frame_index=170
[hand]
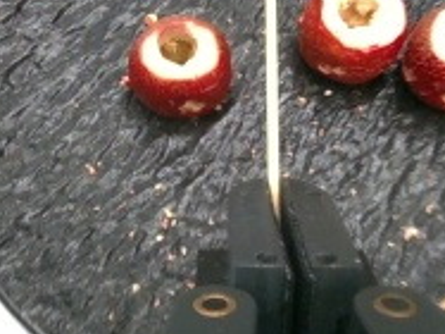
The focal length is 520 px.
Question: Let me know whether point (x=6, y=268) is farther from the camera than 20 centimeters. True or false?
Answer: false

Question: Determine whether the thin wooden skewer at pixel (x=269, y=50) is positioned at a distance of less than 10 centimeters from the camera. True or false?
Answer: false

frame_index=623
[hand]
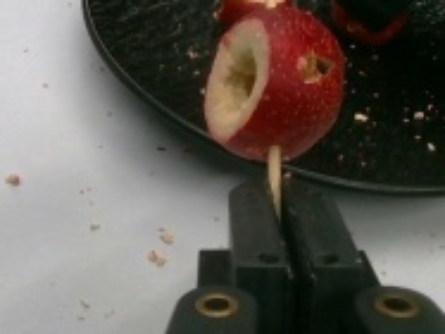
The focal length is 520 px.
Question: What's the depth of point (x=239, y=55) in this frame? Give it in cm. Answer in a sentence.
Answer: The distance between the lens and point (x=239, y=55) is 9.2 centimeters.

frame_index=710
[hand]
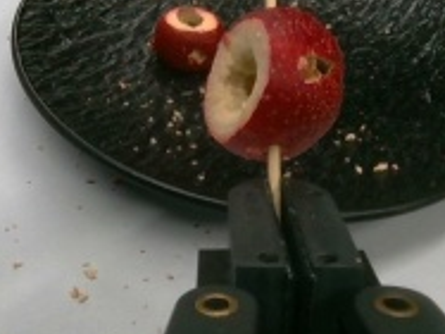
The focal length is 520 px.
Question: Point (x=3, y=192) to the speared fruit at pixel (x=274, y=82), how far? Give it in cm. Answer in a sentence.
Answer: The real-world distance between point (x=3, y=192) and the speared fruit at pixel (x=274, y=82) is approximately 12.8 centimeters.

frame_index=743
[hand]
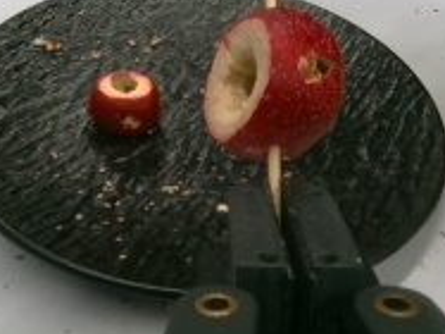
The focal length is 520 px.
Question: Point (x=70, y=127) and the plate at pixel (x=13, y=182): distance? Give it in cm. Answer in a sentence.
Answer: From point (x=70, y=127) to the plate at pixel (x=13, y=182) it is 4.3 centimeters.

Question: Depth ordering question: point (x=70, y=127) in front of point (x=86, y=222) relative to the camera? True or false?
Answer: false

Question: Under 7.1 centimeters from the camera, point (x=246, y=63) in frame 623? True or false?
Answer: false

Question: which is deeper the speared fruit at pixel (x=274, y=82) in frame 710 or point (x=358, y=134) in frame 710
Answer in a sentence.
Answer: As for the speared fruit at pixel (x=274, y=82) in frame 710 and point (x=358, y=134) in frame 710, the farther away is point (x=358, y=134) in frame 710.

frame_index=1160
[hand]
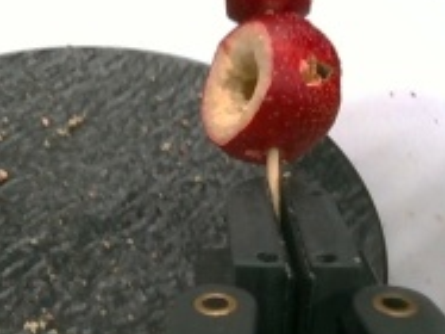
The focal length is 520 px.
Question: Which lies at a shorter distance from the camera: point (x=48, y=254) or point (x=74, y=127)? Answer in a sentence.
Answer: When point (x=48, y=254) and point (x=74, y=127) are compared by distance to the camera, the closer is point (x=48, y=254).

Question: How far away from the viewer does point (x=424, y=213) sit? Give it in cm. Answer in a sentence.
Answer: The distance from the camera to point (x=424, y=213) is 24.2 centimeters.

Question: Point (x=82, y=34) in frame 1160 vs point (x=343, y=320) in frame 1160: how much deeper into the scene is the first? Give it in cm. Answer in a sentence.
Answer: From the camera, point (x=82, y=34) in frame 1160 is more distant than point (x=343, y=320) in frame 1160 by 24.2 centimeters.

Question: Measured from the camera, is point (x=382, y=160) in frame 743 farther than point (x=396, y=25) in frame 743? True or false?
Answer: false

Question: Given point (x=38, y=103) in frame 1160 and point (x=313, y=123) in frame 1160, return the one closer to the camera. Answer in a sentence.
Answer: Point (x=38, y=103) in frame 1160 and point (x=313, y=123) in frame 1160 differ in depth, and the closer of them is point (x=313, y=123) in frame 1160.

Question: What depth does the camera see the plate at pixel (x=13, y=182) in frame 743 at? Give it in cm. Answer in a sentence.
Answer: The depth at the plate at pixel (x=13, y=182) in frame 743 is 18.1 centimeters.

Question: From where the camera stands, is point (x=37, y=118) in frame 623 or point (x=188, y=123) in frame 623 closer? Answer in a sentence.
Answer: Weighing point (x=37, y=118) in frame 623 against point (x=188, y=123) in frame 623 for camera distance, the nearer is point (x=188, y=123) in frame 623.

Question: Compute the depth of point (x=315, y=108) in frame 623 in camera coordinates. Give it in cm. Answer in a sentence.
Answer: From the lens, point (x=315, y=108) in frame 623 is about 8.5 centimeters away.

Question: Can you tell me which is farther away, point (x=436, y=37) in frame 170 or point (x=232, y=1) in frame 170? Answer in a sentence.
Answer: Of the two, point (x=436, y=37) in frame 170 and point (x=232, y=1) in frame 170, the farther is point (x=232, y=1) in frame 170.

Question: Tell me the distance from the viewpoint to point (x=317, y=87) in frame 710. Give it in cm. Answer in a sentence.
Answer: The picture puts point (x=317, y=87) in frame 710 at a depth of 8.4 centimeters.

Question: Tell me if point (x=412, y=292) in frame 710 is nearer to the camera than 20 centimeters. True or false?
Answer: true

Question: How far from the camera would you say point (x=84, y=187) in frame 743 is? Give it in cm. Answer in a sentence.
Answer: From where the picture was taken, point (x=84, y=187) in frame 743 is about 19.1 centimeters away.

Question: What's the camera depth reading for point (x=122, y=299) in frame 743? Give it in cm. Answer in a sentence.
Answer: The range from the camera to point (x=122, y=299) in frame 743 is 17.3 centimeters.

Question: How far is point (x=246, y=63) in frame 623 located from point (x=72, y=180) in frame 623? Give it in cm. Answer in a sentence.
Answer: As the crow flies, point (x=246, y=63) in frame 623 to point (x=72, y=180) in frame 623 is 9.8 centimeters.

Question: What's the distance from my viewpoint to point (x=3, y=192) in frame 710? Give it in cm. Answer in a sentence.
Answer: Point (x=3, y=192) in frame 710 appears at a camera distance of 17.7 centimeters.

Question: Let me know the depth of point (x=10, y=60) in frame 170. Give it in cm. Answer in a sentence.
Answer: The camera is separated from point (x=10, y=60) in frame 170 by 15.1 centimeters.

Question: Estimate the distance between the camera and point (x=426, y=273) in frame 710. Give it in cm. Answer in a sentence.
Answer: The range from the camera to point (x=426, y=273) in frame 710 is 17.3 centimeters.

